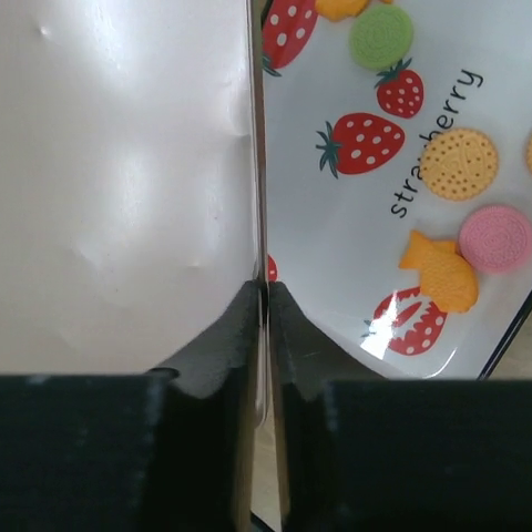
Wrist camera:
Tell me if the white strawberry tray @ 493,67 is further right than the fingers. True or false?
True.

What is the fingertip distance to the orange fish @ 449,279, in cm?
18 cm.

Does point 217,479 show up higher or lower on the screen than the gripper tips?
Lower.

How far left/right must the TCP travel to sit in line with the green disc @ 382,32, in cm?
Right: 9 cm.

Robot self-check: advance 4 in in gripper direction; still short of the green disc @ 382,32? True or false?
True.

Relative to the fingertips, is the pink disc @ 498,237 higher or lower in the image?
Higher.

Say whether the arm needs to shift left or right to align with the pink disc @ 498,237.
Right.

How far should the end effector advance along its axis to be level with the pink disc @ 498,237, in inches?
4 in.

